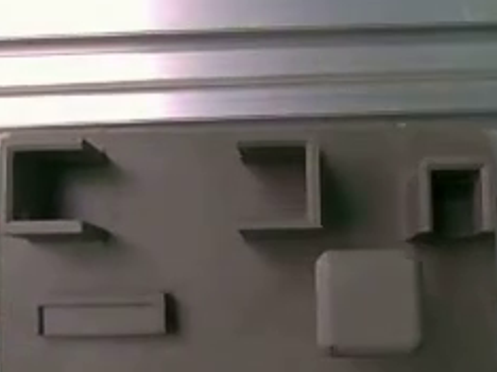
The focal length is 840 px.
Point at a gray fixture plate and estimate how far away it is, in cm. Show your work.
Position in the image: (164, 364)
Edges: (1, 369), (496, 363)
Span in the image = sqrt((496 - 1)^2 + (369 - 363)^2) = 495 px
True span ≈ 21.5 cm
Depth = focal length * true span / span in the image = 840 * 21.5 / 495 = 36.5 cm
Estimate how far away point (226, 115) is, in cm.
37.4
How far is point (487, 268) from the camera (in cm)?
36.8
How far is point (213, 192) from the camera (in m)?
0.367
